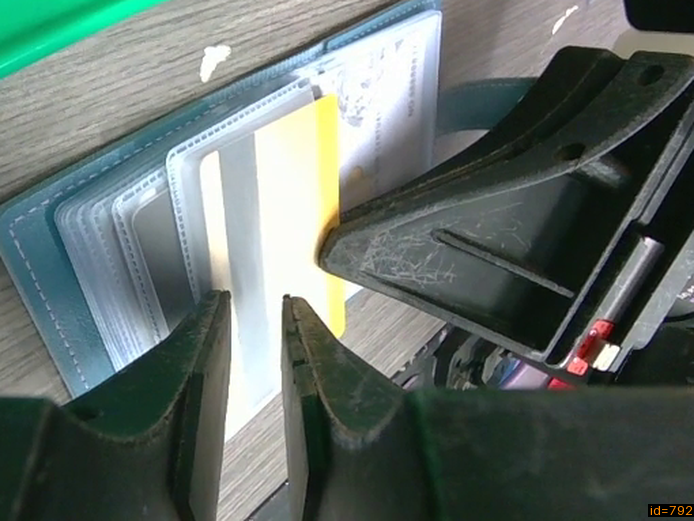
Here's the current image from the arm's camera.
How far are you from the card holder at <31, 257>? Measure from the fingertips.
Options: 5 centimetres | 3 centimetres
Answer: 5 centimetres
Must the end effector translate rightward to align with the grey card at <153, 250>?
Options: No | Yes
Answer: No
